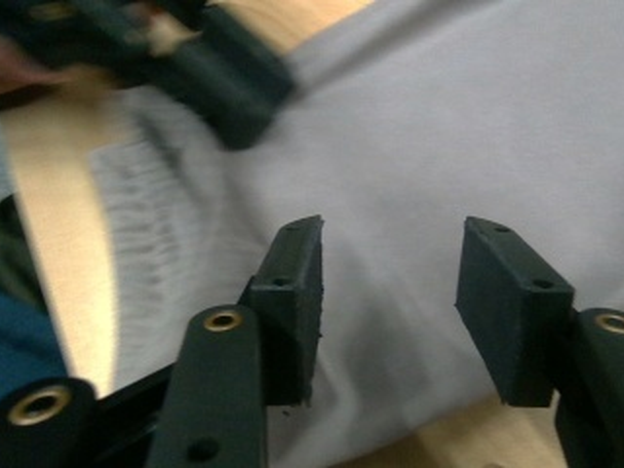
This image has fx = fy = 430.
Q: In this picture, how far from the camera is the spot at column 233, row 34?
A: 18.5 cm
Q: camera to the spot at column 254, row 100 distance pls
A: 19.2 cm
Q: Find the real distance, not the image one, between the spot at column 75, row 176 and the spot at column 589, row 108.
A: 26.6 cm
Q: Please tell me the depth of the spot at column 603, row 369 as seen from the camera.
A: 5.4 cm
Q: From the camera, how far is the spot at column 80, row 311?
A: 21.2 cm
